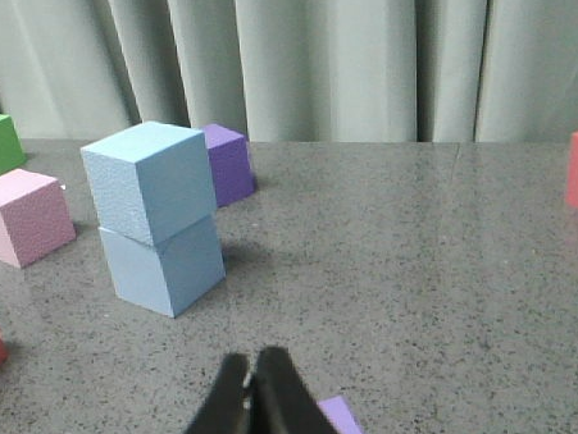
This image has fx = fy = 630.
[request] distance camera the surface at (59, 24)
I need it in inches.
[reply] 29.6 in
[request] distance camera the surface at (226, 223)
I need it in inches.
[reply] 22.1 in
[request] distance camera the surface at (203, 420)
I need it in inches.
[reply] 3.4 in
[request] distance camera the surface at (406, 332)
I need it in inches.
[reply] 15.8 in
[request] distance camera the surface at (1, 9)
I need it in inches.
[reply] 30.8 in
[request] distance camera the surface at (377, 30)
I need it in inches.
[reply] 25.3 in
